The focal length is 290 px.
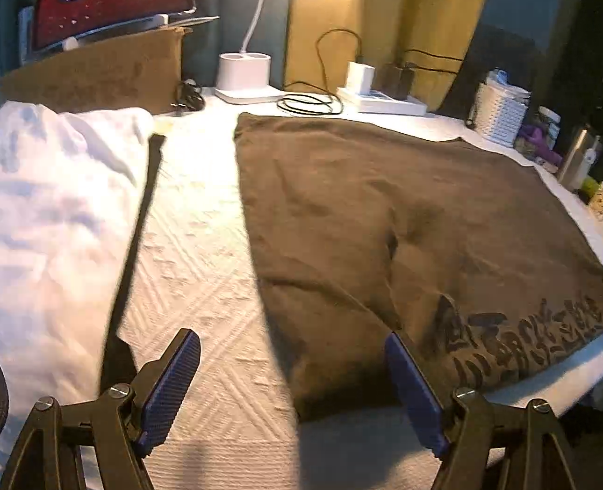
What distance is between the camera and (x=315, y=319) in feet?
0.448

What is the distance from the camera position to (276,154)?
0.281 metres

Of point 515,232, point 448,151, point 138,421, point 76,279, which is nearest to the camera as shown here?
point 138,421

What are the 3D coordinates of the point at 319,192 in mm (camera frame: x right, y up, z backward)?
(15, 43, -236)

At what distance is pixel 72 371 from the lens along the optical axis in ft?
0.311

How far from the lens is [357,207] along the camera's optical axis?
0.708ft

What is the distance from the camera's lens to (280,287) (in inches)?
6.31

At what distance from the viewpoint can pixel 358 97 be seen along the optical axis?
1.489ft

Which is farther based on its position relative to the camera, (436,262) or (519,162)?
(519,162)

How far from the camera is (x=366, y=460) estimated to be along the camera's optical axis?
0.112m

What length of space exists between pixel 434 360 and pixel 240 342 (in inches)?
4.45

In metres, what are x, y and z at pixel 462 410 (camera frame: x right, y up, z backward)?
(0.046, -0.046, -0.061)

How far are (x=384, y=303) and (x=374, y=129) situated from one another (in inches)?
10.90

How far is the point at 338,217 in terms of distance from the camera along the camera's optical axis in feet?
0.665

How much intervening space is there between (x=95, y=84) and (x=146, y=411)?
0.406m

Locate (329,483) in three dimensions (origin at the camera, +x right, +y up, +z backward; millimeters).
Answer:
(14, -114, -102)

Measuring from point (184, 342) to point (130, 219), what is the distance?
5.02 inches

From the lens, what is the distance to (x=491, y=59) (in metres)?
0.419

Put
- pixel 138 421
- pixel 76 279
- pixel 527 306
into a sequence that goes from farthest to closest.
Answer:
pixel 527 306
pixel 76 279
pixel 138 421

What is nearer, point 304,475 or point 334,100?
point 304,475

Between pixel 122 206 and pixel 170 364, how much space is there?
15.1 centimetres

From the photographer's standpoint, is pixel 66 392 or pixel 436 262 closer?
pixel 66 392

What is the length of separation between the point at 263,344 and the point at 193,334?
2.22 inches
